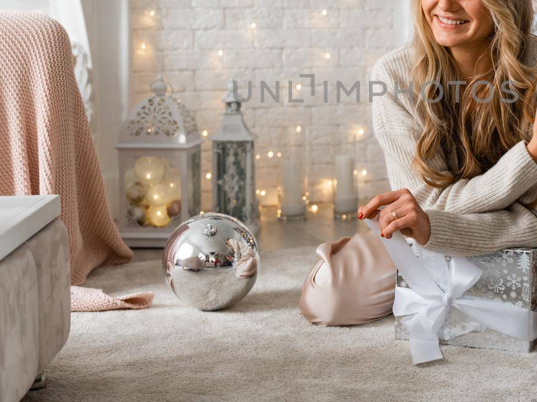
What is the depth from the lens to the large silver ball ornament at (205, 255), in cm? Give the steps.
Opposite edges: (211, 212), (211, 311)
Physical size parallel to the image plane ≈ 24.1 cm
Apparent size = 311 - 212 = 99 px
Focal length ≈ 840 px
Distance from the camera = focal length * physical size / apparent size = 840 * 24.1 / 99 = 204.5 cm
